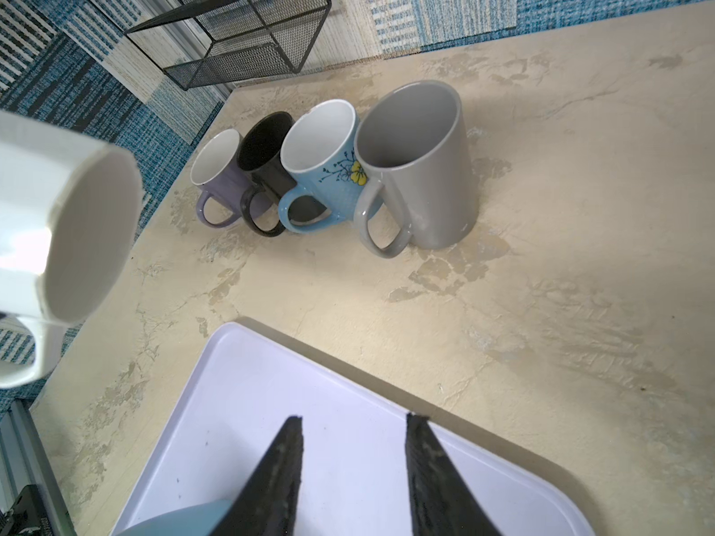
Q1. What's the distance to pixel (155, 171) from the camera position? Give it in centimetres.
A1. about 66 centimetres

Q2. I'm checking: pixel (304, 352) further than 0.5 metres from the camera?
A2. nope

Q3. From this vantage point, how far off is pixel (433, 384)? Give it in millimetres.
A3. about 248 millimetres

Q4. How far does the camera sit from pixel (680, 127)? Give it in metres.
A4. about 0.24 metres

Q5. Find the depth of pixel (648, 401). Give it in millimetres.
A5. about 189 millimetres

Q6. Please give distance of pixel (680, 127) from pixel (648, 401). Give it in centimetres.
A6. about 21 centimetres

